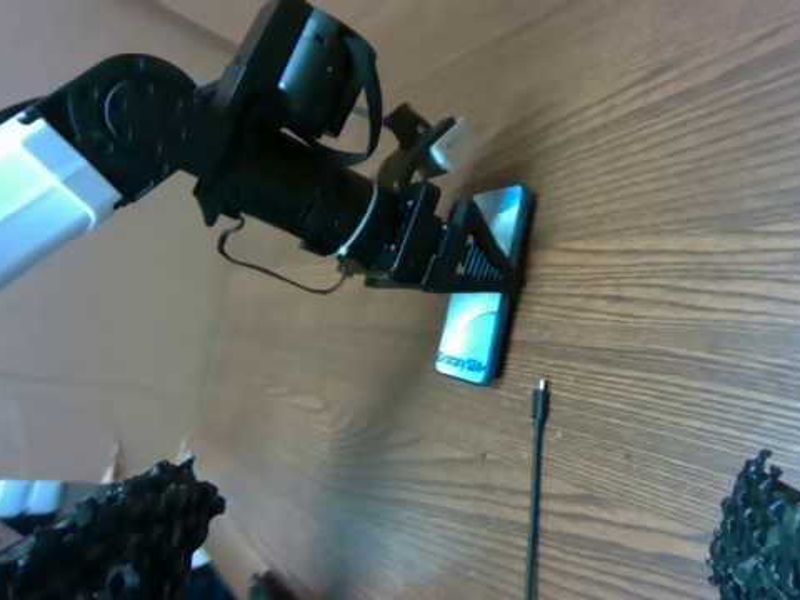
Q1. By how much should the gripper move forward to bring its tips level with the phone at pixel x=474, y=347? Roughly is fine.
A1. 28 centimetres

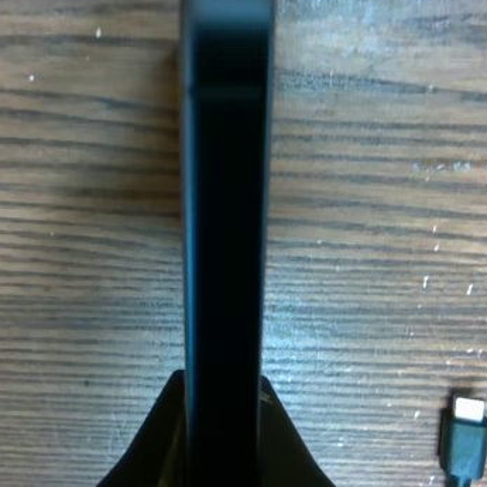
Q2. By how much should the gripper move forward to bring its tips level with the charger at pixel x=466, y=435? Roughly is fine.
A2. 2 centimetres

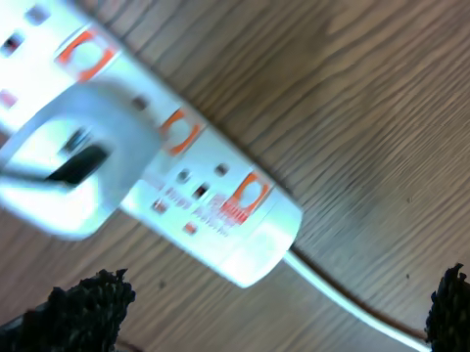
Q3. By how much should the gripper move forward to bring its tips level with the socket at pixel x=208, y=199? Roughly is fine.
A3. 9 centimetres

